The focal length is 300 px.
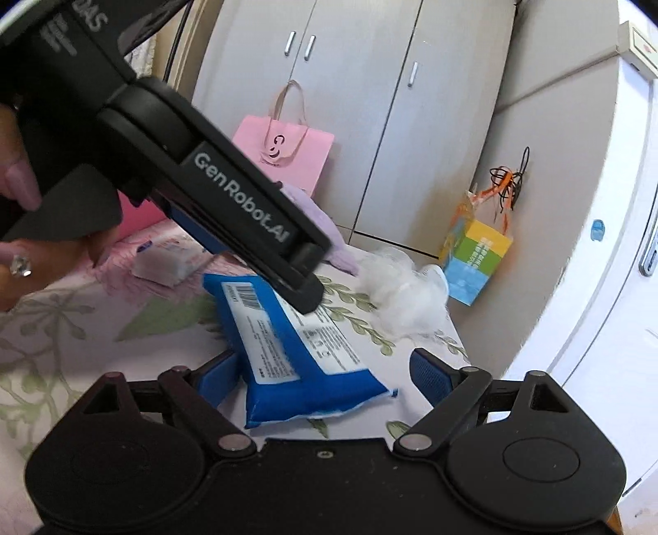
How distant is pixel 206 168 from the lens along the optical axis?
74 millimetres

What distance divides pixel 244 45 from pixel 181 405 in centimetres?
117.5

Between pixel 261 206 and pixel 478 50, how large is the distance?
117.0cm

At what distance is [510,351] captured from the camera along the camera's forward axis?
48.9cm

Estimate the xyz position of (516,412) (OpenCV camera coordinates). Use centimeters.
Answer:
(5.0, 3.3, 6.3)

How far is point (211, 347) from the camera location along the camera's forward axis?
0.571 feet

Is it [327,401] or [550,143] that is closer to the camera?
[327,401]

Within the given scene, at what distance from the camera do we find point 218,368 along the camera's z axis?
114 millimetres

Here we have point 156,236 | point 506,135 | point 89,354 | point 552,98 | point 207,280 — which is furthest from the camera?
point 506,135

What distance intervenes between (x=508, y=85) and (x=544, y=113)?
42.3 centimetres

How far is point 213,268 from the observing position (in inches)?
10.10

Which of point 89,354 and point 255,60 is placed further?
point 255,60

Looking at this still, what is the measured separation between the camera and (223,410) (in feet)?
0.45

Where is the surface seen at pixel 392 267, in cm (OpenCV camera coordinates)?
(5.9, -1.6, 26.0)

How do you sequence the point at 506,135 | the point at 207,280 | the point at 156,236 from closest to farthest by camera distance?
the point at 207,280 → the point at 156,236 → the point at 506,135

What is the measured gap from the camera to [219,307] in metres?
0.19

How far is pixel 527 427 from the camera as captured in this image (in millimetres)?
55

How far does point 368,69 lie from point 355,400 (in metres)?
1.03

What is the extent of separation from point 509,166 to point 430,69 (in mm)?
429

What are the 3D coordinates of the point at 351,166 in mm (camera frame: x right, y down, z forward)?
(90, -401, 976)

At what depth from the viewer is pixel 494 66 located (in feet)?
2.46

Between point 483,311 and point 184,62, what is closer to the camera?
point 483,311

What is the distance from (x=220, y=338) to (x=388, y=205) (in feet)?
3.08
